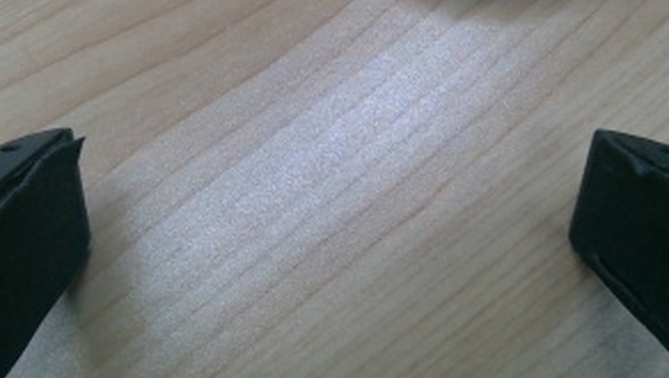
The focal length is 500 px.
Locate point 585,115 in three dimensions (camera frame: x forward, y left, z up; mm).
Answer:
(113, -55, 16)

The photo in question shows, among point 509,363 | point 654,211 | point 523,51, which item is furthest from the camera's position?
point 523,51

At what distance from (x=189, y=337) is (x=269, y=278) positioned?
1.8 cm

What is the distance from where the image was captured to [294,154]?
105mm

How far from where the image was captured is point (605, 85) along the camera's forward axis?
0.379 ft

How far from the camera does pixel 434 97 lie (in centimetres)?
11.1

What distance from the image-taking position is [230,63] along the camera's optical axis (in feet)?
0.361

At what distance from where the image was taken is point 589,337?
98mm

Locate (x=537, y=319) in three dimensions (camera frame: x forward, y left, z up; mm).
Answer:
(98, -38, -24)

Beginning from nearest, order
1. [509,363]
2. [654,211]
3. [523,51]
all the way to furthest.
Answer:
1. [654,211]
2. [509,363]
3. [523,51]

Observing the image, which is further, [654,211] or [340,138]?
[340,138]

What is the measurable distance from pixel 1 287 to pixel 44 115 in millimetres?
52

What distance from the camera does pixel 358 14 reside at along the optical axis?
117 millimetres

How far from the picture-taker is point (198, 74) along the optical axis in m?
0.108

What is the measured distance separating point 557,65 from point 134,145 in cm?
9.7

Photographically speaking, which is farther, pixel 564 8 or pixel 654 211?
pixel 564 8

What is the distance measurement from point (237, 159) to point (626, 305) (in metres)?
0.073

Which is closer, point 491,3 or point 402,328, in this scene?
point 402,328

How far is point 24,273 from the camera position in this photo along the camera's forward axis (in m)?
0.067

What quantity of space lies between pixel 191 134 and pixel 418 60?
2.11 inches

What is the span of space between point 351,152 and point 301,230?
20 millimetres

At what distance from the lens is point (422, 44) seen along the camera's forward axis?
0.379 ft

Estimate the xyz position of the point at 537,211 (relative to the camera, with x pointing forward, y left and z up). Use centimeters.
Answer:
(10.5, -4.1, -0.4)
